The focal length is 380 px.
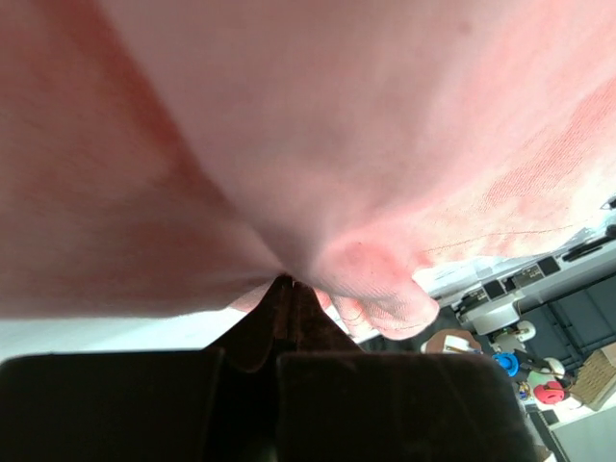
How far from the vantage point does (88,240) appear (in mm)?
81

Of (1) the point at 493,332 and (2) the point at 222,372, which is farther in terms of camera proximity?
(1) the point at 493,332

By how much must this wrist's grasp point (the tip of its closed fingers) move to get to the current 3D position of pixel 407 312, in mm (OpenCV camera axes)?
(44, 14, 0)

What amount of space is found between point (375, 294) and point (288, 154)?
0.258 feet

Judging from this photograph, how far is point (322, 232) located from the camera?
4.43 inches

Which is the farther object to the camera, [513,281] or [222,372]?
[513,281]

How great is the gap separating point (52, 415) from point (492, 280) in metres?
0.767

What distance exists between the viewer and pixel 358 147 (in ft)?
0.276

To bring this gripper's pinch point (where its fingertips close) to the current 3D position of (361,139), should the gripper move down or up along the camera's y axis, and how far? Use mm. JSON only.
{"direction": "up", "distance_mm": 37}

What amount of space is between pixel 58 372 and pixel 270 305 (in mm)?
74

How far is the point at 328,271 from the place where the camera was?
0.430 ft

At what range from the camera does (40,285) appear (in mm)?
86

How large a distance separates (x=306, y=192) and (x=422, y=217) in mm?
53

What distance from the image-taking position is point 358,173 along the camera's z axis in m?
0.093

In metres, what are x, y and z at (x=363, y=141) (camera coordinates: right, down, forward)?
(0.012, -0.021, 0.083)

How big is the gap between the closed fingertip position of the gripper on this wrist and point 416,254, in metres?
0.049

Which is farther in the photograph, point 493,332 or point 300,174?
point 493,332

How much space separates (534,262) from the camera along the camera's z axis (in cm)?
69.7

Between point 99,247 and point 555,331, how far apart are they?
241.1 centimetres

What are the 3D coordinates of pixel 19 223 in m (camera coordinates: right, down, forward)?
(-0.054, -0.002, 0.069)

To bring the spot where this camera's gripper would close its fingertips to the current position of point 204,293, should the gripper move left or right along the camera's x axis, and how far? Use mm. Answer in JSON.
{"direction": "left", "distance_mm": 30}

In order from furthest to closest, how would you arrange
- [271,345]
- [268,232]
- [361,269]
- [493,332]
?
1. [493,332]
2. [361,269]
3. [268,232]
4. [271,345]

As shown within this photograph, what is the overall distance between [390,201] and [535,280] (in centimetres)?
75.5

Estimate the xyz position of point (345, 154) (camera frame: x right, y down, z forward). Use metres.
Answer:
(0.008, -0.018, 0.085)

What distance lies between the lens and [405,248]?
0.465 feet

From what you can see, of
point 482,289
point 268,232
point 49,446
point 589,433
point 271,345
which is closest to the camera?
point 49,446

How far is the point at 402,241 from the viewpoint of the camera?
0.138 metres
